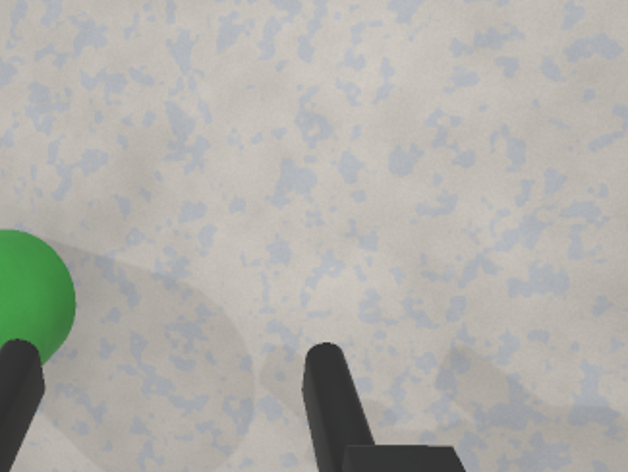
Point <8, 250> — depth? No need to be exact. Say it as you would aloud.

sixteen centimetres

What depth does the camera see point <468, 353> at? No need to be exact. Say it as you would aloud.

nineteen centimetres

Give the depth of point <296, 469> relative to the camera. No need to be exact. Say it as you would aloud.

twenty centimetres

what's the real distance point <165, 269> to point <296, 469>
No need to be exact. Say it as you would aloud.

ten centimetres

